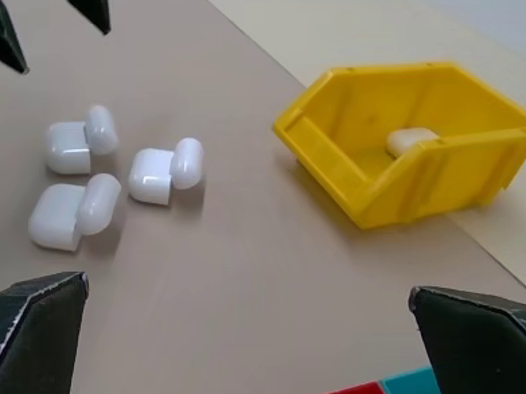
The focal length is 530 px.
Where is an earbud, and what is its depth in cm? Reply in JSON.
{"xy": [70, 140], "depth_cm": 36.8}
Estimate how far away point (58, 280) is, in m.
0.09
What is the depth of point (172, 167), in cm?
35.3
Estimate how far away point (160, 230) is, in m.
0.34
